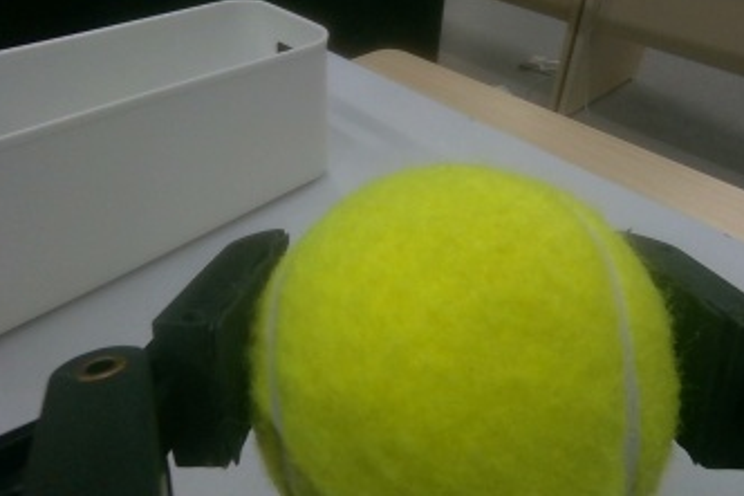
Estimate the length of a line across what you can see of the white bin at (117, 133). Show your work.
Actual size ~ 13.2 cm
Edges: (91, 33), (141, 263)
Apparent size = sqrt((141 - 91)**2 + (263 - 33)**2) = 235 px
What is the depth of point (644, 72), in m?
2.06
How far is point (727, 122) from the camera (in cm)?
179.1
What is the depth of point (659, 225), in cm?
30.6
